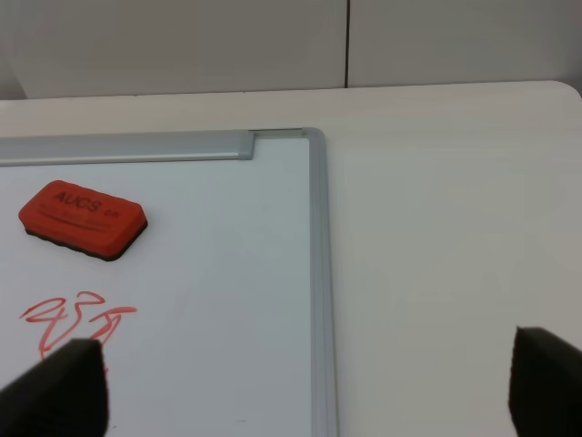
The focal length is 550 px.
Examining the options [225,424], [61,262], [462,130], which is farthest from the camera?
[462,130]

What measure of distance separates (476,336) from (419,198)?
155mm

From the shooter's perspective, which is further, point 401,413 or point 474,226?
point 474,226

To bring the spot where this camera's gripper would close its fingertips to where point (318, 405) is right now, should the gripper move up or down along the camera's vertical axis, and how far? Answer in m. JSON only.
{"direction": "down", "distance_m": 0.099}

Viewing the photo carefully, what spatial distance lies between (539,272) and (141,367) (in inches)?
12.96

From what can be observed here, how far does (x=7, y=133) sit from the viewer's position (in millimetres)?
630

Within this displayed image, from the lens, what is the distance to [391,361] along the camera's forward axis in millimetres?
413

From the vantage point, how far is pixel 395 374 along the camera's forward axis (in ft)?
1.329

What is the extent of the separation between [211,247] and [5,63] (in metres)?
0.376

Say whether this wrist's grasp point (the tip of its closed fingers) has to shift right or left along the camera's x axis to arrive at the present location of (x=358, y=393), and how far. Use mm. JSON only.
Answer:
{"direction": "right", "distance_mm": 44}

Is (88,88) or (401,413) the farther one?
(88,88)

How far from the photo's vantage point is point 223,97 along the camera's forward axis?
67.4 centimetres

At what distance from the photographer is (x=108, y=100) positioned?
676 millimetres

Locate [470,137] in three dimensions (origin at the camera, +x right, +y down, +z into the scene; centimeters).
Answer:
(19.1, -8.8, 59.9)

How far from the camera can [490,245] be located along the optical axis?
48.9 centimetres

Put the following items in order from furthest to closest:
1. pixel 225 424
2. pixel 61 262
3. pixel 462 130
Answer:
pixel 462 130 → pixel 61 262 → pixel 225 424

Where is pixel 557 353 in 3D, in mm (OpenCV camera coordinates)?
(48, 25, 102)

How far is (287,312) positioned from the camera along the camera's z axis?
0.443m

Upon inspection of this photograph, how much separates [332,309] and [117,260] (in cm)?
19.2

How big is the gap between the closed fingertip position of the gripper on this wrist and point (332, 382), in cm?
29.0

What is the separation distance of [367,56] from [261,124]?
0.153m

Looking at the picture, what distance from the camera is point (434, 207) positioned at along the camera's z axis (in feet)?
1.723

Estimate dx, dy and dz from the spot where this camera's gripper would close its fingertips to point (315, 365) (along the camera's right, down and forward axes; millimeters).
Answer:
(14, 77, 288)

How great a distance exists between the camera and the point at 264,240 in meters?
0.497

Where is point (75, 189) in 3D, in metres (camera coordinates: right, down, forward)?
(-0.201, -0.028, 0.517)

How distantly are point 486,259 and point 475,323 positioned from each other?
6.9cm
